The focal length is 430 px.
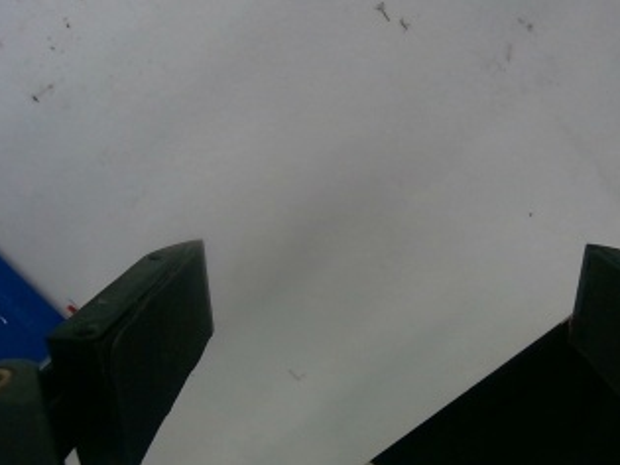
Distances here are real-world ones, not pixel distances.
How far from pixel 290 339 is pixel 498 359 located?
102mm

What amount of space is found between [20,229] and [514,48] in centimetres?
22.3

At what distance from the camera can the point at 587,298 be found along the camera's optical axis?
8.3 cm

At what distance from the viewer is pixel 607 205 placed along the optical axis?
184mm

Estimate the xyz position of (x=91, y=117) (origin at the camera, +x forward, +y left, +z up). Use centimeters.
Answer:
(18.2, 8.8, 4.7)

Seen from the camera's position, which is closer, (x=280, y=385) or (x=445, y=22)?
(x=445, y=22)

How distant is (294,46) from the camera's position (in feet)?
0.571

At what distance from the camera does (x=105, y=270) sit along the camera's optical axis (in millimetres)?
195

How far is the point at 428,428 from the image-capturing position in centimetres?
21.0

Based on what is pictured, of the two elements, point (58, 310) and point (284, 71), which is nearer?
point (284, 71)

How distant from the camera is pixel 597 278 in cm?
8.0

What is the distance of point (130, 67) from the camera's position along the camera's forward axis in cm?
17.7

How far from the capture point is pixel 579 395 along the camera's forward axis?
0.206m

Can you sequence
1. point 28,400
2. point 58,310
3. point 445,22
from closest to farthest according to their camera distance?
1. point 28,400
2. point 445,22
3. point 58,310

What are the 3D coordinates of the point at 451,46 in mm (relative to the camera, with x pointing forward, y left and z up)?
(172, -59, 77)

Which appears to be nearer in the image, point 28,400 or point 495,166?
point 28,400

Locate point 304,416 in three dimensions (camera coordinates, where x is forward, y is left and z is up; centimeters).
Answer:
(20.8, 0.3, -9.0)

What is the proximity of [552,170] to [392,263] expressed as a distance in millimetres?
82

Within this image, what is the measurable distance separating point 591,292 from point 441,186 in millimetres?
108

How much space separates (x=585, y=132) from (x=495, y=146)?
0.136ft

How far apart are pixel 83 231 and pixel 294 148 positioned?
9.7 centimetres

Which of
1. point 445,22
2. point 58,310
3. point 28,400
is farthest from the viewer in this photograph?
point 58,310

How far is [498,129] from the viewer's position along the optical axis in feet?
0.586
